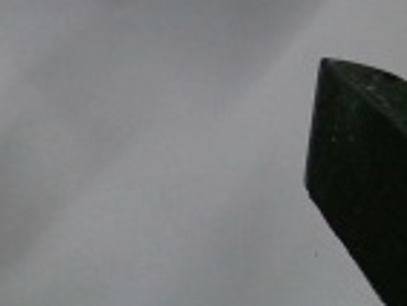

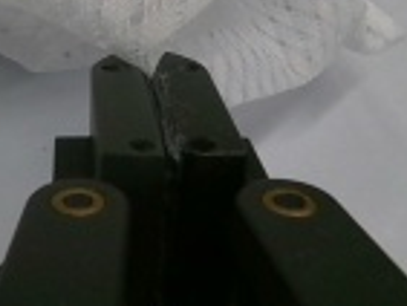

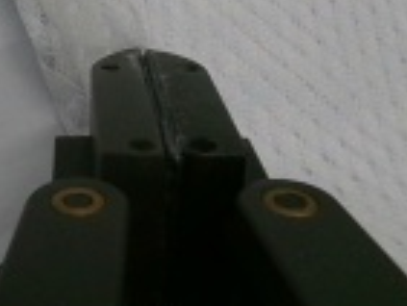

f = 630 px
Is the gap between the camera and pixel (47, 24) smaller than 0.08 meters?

no

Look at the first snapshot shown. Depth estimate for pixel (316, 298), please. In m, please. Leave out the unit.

0.160

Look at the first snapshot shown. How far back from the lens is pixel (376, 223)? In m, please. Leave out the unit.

0.091

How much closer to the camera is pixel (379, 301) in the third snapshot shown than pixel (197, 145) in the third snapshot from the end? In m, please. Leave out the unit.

0.097

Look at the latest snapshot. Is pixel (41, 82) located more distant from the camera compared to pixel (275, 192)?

yes

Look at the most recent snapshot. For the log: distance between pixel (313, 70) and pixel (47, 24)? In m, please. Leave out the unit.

0.068

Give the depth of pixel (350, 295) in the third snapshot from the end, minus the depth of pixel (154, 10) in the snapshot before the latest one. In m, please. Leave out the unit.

0.033

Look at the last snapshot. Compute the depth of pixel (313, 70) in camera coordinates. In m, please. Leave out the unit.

0.152

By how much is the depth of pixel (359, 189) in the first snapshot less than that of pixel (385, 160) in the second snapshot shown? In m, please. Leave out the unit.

0.133

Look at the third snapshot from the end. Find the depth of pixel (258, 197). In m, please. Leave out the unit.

0.162

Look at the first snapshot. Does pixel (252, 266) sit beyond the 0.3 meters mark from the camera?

no

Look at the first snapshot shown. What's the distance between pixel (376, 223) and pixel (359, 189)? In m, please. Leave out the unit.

0.006

